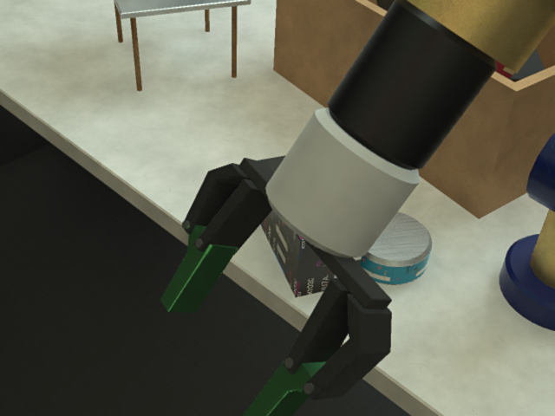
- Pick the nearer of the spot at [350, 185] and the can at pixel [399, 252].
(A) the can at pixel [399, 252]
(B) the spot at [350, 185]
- B
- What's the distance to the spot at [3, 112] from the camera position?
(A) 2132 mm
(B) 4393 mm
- A
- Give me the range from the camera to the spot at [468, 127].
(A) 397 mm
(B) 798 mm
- B
